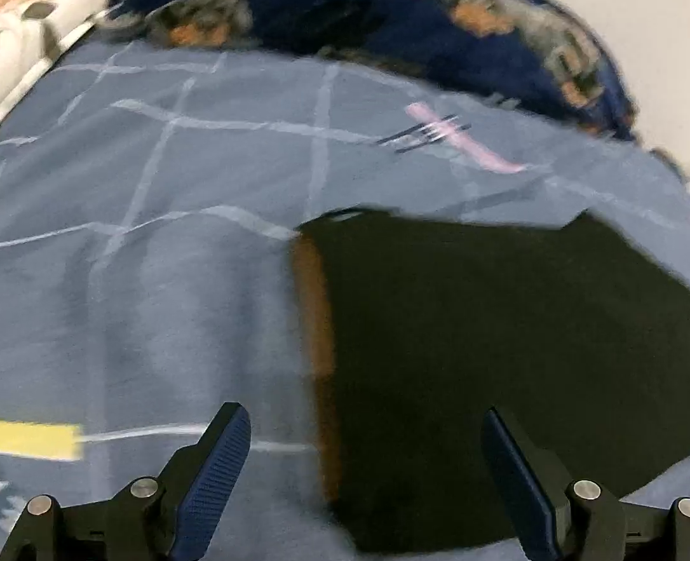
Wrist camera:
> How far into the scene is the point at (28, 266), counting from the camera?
Around 175 millimeters
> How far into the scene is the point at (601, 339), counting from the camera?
Around 229 millimeters
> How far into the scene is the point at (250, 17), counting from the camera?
Around 341 millimeters
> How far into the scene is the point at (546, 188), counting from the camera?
Around 354 millimeters
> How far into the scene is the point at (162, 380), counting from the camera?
Around 156 millimeters
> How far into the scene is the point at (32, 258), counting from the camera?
Around 179 millimeters
